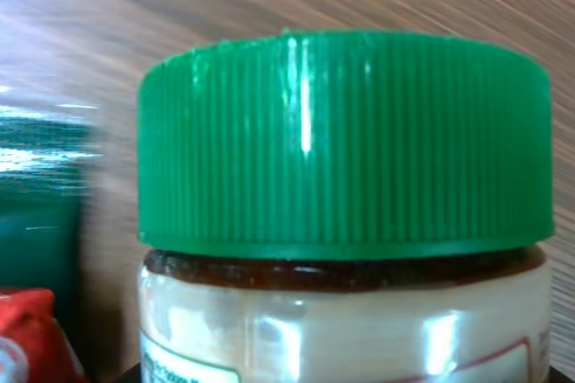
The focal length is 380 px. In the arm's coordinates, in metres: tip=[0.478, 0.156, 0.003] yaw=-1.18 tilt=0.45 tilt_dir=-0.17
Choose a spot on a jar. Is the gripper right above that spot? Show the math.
Jar: at (346, 235)
Where the gripper would land: (332, 328)
Offset right in the image: about -0.010 m (measured parallel to the ground, though from here the point appears right of the landing spot)
Offset up in the image: about 0.033 m
Image right, in the arm's axes = (cos(yaw), sin(yaw)) = (cos(-1.18), sin(-1.18)) = (0.381, -0.925)
Image up, in the arm's axes = (-sin(yaw), cos(yaw)) = (0.925, 0.381)
Move = offset right * image right + offset up * image up = -0.010 * (0.381, -0.925) + 0.033 * (0.925, 0.381) = (0.027, 0.022) m
Target = tip + move = (0.478, 0.156) + (0.027, 0.022) = (0.505, 0.178) m
Distance to move = sqrt(0.027^2 + 0.022^2) = 0.035 m
Lined up (within 0.02 m)? 0.035 >= 0.02, so no
